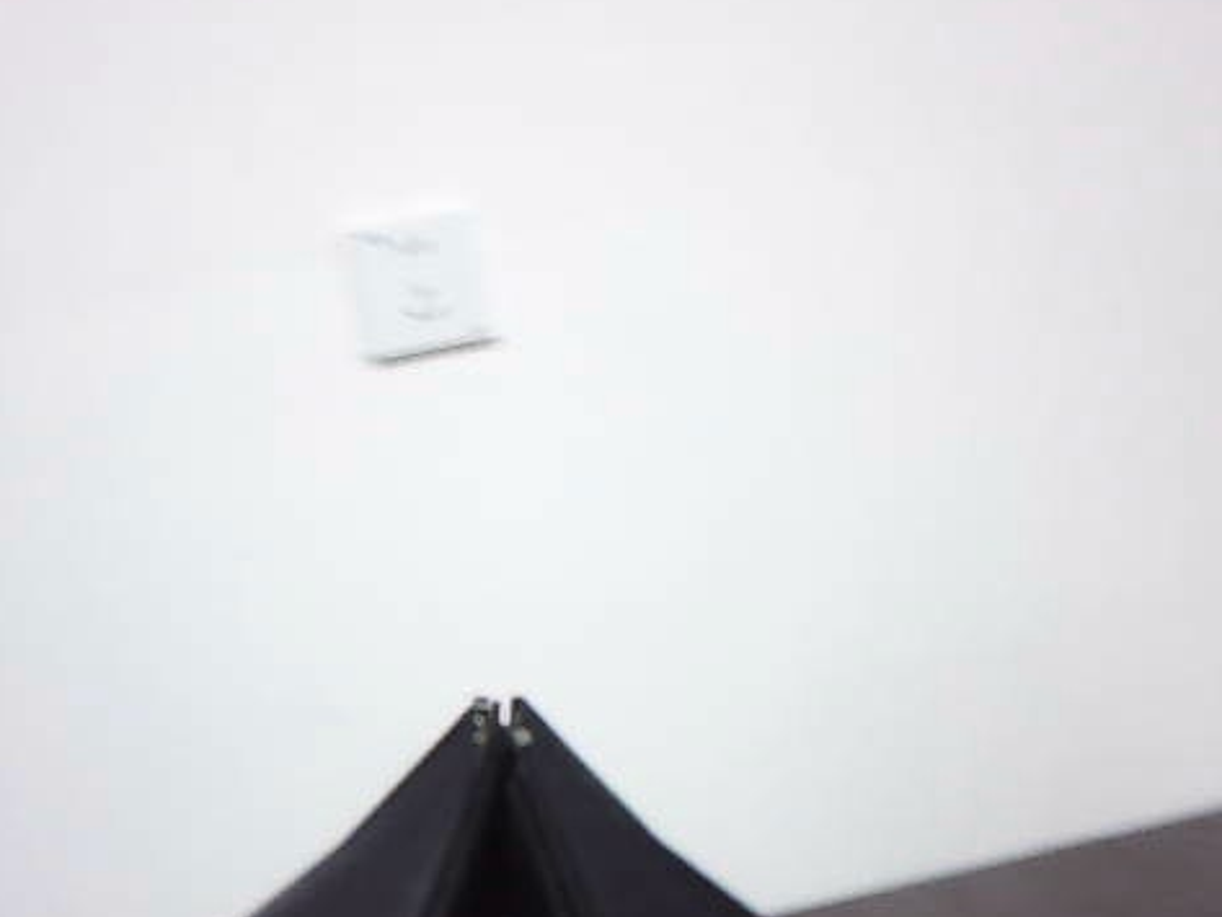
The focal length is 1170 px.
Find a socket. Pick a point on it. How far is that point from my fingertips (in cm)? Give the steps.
Where the fingertips would meet: at (499, 737), depth ≈ 13.3 cm
Socket: at (422, 282), depth ≈ 81.9 cm
Forward = object depth - fingertip depth = 81.9 - 13.3 = 68.6 cm
Right of the fingertips ≈ -5.4 cm
Down from the fingertips ≈ -17.9 cm
Distance = √(forward² + right² + down²) = √(68.6² + (-5.4)² + (-17.9)²) = 71.1 cm
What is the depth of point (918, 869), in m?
0.904
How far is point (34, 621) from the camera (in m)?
0.812
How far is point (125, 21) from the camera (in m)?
0.775
